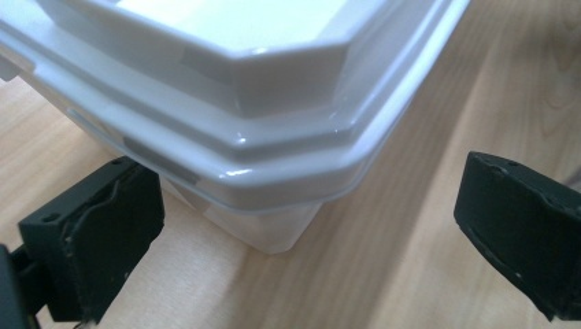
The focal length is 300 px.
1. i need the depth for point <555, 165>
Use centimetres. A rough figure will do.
It's roughly 19 centimetres from the lens.
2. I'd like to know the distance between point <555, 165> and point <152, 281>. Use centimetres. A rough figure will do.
Straight line: 26 centimetres.
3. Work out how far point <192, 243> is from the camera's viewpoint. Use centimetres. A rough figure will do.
About 16 centimetres.
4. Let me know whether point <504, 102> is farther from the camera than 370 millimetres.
no
